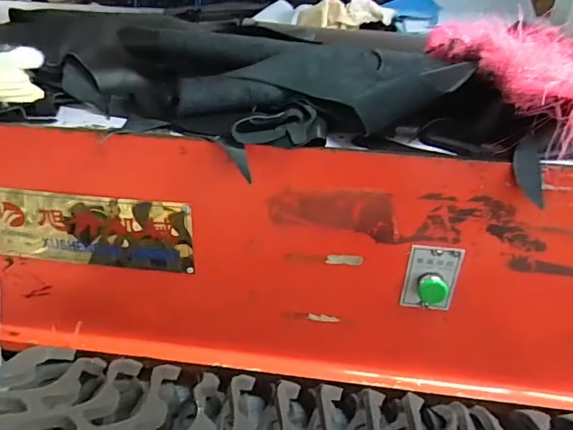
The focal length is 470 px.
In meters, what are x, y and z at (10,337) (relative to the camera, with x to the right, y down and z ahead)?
(-0.411, 0.183, 0.683)

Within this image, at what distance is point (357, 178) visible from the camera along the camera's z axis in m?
0.52

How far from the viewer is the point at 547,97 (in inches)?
17.52

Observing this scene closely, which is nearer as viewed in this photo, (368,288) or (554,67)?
(554,67)

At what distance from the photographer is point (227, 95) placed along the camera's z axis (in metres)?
0.56

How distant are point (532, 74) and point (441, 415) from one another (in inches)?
17.09

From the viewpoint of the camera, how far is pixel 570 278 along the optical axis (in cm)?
55.5

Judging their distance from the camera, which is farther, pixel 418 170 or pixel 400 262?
pixel 400 262

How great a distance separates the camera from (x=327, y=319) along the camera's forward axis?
0.63 meters

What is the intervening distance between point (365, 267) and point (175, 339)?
28.4cm

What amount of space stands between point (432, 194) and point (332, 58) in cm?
19.8

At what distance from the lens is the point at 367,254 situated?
0.57 m

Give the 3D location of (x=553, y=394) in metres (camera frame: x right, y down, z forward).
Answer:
(0.384, 0.258, 0.689)

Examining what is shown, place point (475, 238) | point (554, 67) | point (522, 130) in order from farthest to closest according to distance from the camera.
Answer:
point (475, 238), point (522, 130), point (554, 67)

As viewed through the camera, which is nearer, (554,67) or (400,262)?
(554,67)

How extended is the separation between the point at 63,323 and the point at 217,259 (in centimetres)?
25.2

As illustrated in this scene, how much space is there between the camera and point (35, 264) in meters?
0.64

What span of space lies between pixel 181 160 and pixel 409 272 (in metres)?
0.30

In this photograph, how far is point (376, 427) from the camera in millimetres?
558

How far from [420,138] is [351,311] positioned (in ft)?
0.79

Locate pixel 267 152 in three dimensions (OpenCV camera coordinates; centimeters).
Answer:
(-2.1, -6.8, 51.5)

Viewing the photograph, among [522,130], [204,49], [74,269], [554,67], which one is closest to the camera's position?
[554,67]

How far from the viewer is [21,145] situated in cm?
55.9
